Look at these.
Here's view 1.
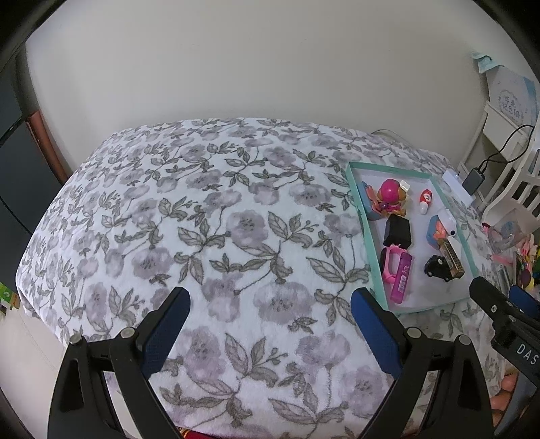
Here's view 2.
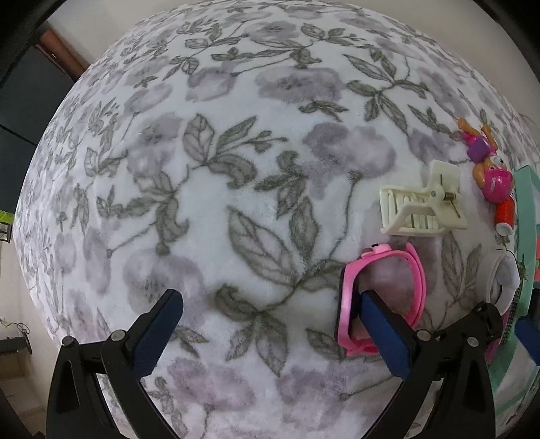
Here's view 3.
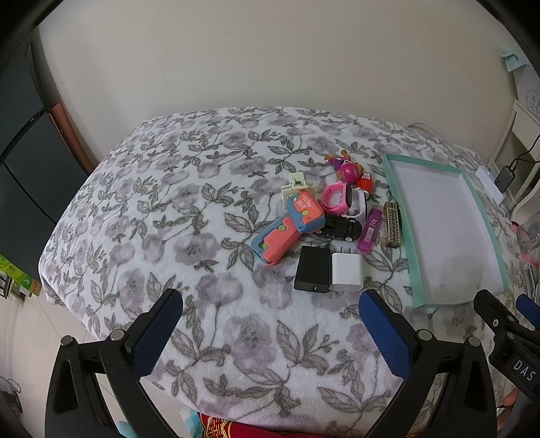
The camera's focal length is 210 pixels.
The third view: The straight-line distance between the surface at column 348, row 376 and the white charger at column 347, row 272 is 129 millimeters.
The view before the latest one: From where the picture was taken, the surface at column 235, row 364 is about 114 millimeters away.
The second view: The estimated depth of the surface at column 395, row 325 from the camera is 71 millimeters.
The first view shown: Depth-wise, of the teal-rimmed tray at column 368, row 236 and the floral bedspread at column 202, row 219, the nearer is the teal-rimmed tray.
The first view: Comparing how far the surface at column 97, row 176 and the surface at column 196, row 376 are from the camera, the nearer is the surface at column 196, row 376.
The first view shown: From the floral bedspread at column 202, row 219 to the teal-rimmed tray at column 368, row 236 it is 267 millimeters.
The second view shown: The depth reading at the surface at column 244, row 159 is 132 millimeters.
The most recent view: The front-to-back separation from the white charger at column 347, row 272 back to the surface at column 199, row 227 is 92 millimeters.
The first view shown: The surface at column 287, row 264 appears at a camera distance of 285 millimeters.
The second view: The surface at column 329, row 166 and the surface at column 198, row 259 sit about 103 millimeters from each other.
